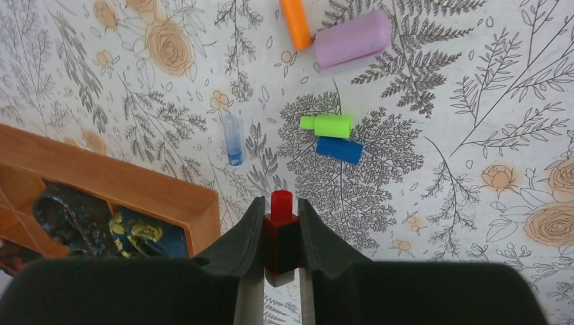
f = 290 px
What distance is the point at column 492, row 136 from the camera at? 0.178 meters
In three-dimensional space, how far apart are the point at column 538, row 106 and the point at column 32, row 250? 0.581 meters
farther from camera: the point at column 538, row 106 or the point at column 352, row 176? the point at column 352, row 176
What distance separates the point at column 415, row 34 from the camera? 0.162 meters
